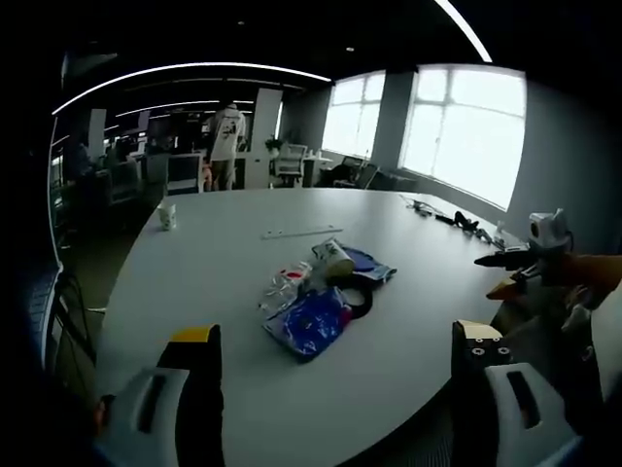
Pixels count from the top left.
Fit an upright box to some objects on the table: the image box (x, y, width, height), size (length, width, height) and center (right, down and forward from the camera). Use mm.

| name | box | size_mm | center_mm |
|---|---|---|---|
| blue snack bag | [263, 287, 89, 73] | [131, 96, 43] | [-1, 145, 325] |

